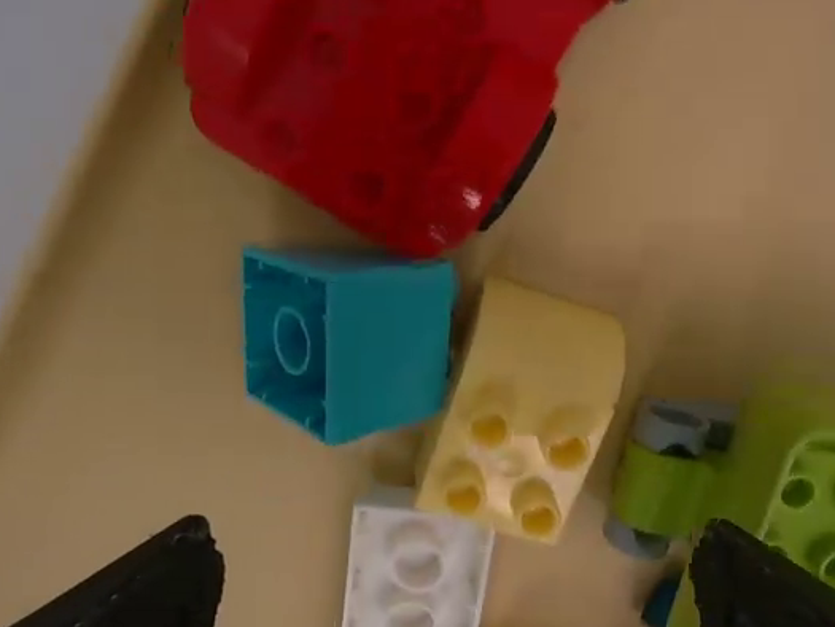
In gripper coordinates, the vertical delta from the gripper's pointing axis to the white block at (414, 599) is 5 cm down.
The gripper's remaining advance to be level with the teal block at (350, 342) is 3 cm.
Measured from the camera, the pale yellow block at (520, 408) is 13 cm away.
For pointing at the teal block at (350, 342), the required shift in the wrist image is up.
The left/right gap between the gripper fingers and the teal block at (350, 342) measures 2 cm to the left.
